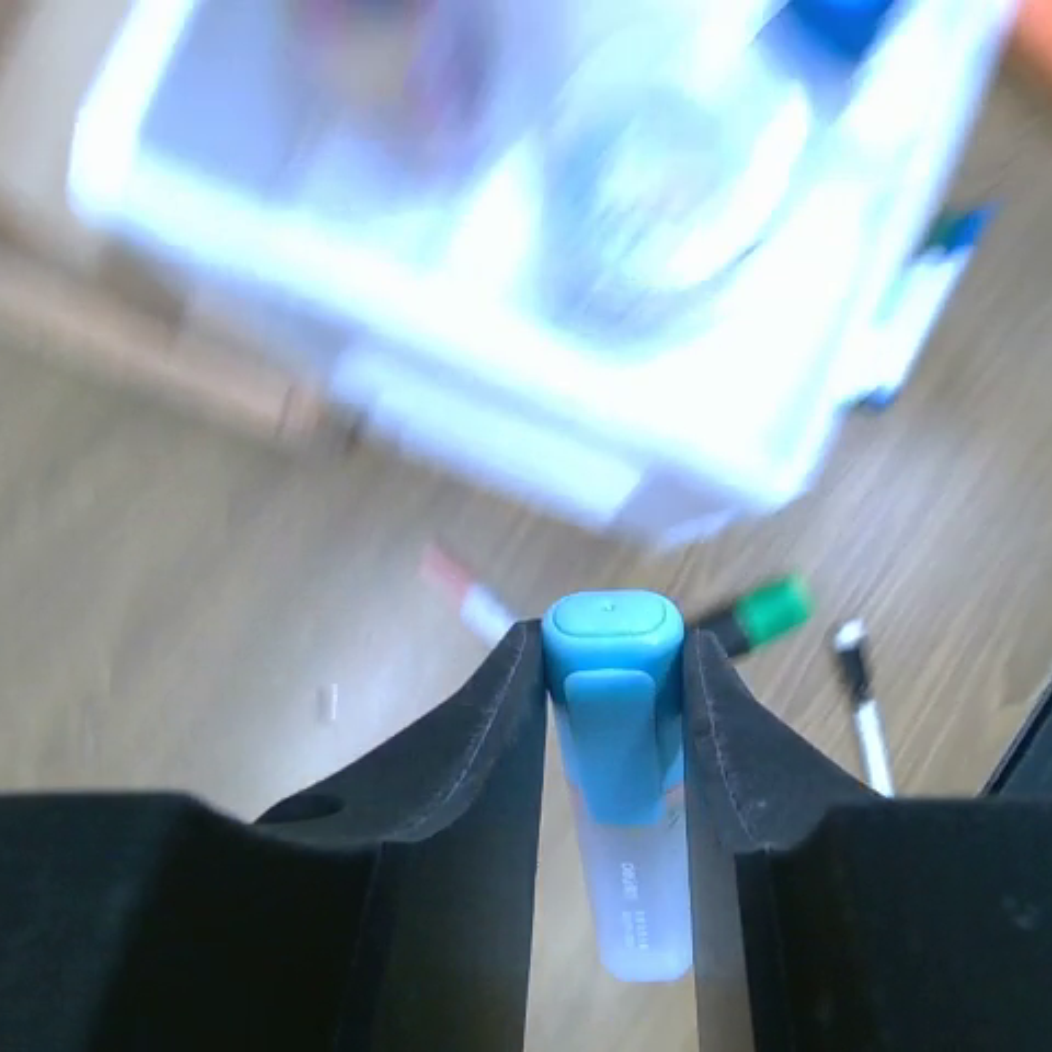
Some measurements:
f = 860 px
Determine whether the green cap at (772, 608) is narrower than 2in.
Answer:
yep
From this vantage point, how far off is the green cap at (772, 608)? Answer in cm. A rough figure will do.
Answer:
43cm
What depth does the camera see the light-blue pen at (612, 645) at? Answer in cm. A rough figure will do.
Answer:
13cm
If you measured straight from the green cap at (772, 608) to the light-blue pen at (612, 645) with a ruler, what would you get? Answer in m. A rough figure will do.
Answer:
0.30m
